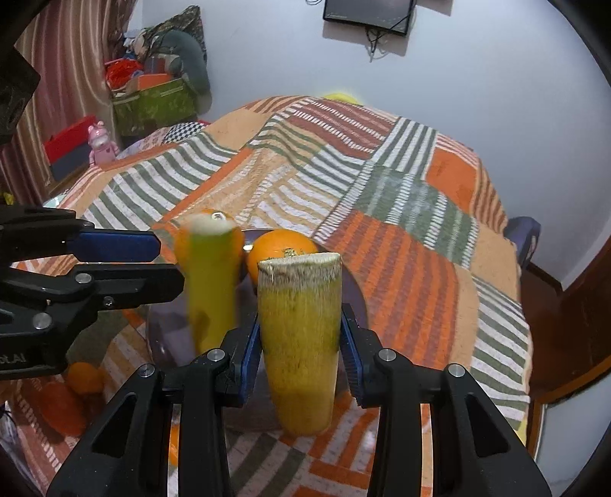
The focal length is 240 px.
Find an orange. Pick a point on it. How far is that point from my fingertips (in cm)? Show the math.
Where the fingertips would meet: at (301, 318), depth ≈ 12.9 cm
Orange: at (278, 244), depth ≈ 19.4 cm
Forward = object depth - fingertip depth = 19.4 - 12.9 = 6.5 cm
Right of the fingertips ≈ -1.8 cm
Down from the fingertips ≈ -4.4 cm
Distance = √(forward² + right² + down²) = √(6.5² + (-1.8)² + (-4.4)²) = 8.1 cm
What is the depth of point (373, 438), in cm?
13.6
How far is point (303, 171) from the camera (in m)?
0.345
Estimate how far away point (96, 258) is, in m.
0.093
